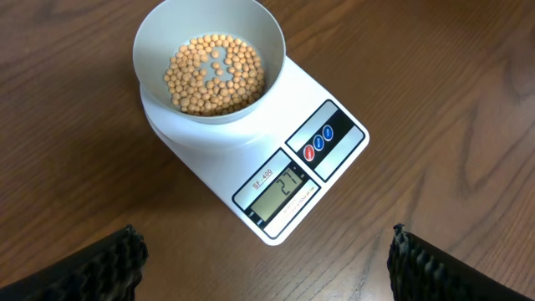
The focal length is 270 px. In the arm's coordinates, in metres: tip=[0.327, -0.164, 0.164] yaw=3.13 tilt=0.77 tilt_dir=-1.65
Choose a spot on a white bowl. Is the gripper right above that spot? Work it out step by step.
White bowl: at (180, 20)
Where the gripper would land: (257, 240)
Offset right in the image ~ -0.072 m
Offset up in the image ~ 0.185 m
Image right, in the arm's axes = (cos(yaw), sin(yaw)) = (cos(3.13), sin(3.13)) = (-1.000, 0.012)
Image up, in the arm's axes = (-sin(yaw), cos(yaw)) = (-0.012, -1.000)
Move = offset right * image right + offset up * image up = -0.072 * (-1.000, 0.012) + 0.185 * (-0.012, -1.000) = (0.070, -0.186) m
Target = tip + move = (0.327, -0.164) + (0.070, -0.186) = (0.397, -0.350) m
Distance to move = sqrt(0.070**2 + (-0.186)**2) = 0.199 m
Lined up (within 0.02 m)? 0.199 >= 0.02, so no
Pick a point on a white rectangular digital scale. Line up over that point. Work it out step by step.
White rectangular digital scale: at (270, 159)
Where the gripper would land: (257, 240)
Offset right in the image ~ 0.010 m
Offset up in the image ~ 0.073 m
Image right, in the arm's axes = (cos(yaw), sin(yaw)) = (cos(3.13), sin(3.13)) = (-1.000, 0.012)
Image up, in the arm's axes = (-sin(yaw), cos(yaw)) = (-0.012, -1.000)
Move = offset right * image right + offset up * image up = 0.010 * (-1.000, 0.012) + 0.073 * (-0.012, -1.000) = (-0.011, -0.073) m
Target = tip + move = (0.327, -0.164) + (-0.011, -0.073) = (0.316, -0.237) m
Distance to move = sqrt((-0.011)**2 + (-0.073)**2) = 0.074 m
Lined up before moving (within 0.02 m)? 0.074 >= 0.02, so no
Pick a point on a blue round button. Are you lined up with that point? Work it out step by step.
Blue round button: at (328, 133)
Where the gripper would land: (257, 240)
Offset right in the image ~ 0.069 m
Offset up in the image ~ 0.102 m
Image right, in the arm's axes = (cos(yaw), sin(yaw)) = (cos(3.13), sin(3.13)) = (-1.000, 0.012)
Image up, in the arm's axes = (-sin(yaw), cos(yaw)) = (-0.012, -1.000)
Move = offset right * image right + offset up * image up = 0.069 * (-1.000, 0.012) + 0.102 * (-0.012, -1.000) = (-0.070, -0.101) m
Target = tip + move = (0.327, -0.164) + (-0.070, -0.101) = (0.257, -0.265) m
Distance to move = sqrt((-0.070)**2 + (-0.101)**2) = 0.123 m
Lined up (within 0.02 m)? 0.123 >= 0.02, so no
